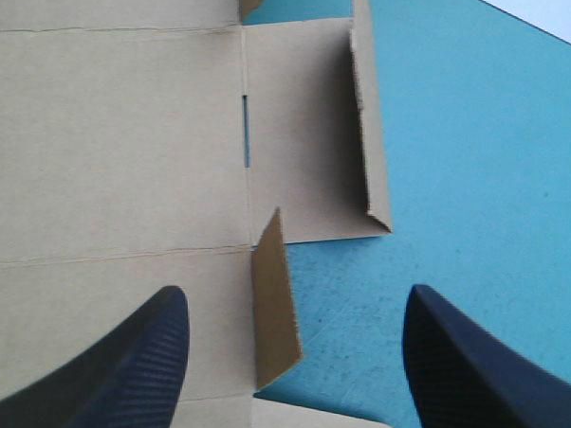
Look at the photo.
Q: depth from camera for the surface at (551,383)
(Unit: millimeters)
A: 77 mm
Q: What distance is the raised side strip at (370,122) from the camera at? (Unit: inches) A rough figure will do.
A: 13 in
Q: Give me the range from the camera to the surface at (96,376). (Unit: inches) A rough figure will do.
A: 3 in
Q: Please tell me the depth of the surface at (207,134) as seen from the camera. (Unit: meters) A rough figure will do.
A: 0.36 m
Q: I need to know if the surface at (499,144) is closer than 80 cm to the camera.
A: yes
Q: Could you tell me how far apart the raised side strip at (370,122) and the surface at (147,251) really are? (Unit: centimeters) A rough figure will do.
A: 19 cm
